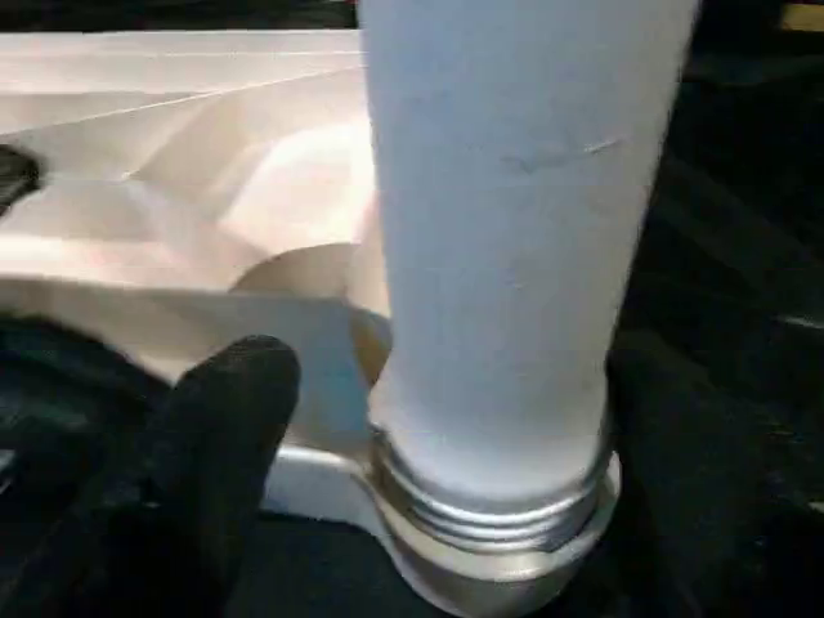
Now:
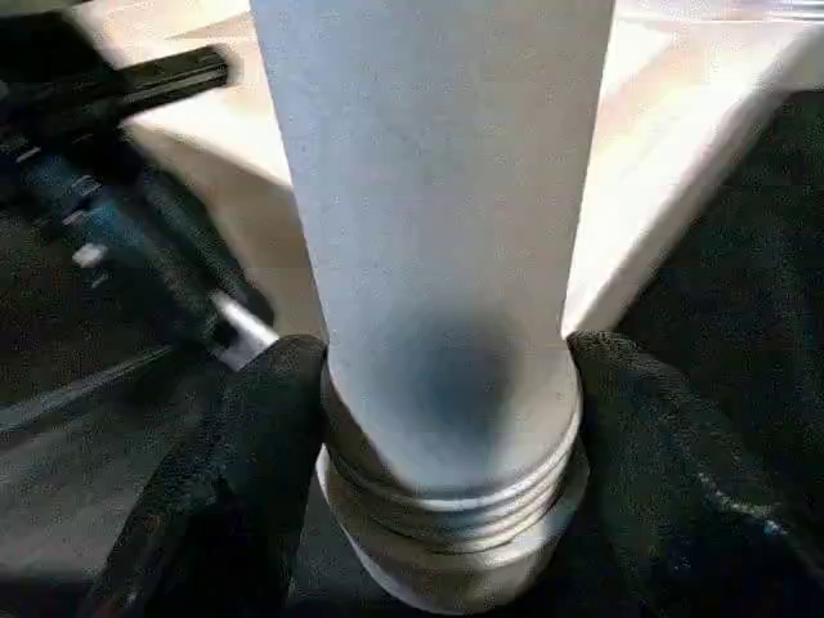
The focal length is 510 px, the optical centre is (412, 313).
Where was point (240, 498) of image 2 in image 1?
on the gripper
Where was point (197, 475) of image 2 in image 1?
on the gripper
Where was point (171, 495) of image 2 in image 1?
on the gripper
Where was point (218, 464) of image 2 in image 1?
on the gripper
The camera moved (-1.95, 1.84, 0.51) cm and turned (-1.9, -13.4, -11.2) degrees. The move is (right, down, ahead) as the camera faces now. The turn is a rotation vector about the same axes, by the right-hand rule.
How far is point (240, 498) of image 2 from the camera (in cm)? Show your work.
In image 1: it moves with the camera, so can't triangulate
Depth ≈ 6.4 cm
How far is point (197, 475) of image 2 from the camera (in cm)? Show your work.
In image 1: it moves with the camera, so can't triangulate
Depth ≈ 6.2 cm
